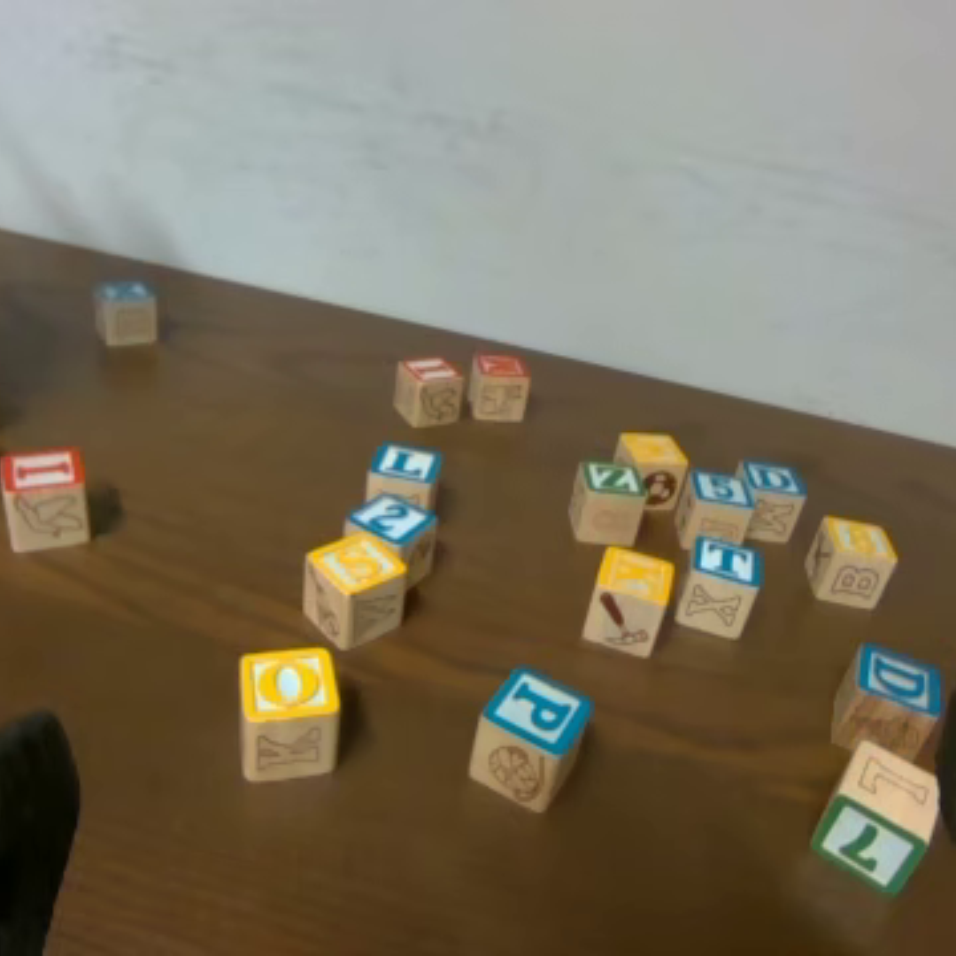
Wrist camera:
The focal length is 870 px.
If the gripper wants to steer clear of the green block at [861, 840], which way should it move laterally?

left

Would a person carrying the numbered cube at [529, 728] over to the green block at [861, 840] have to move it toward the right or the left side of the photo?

right

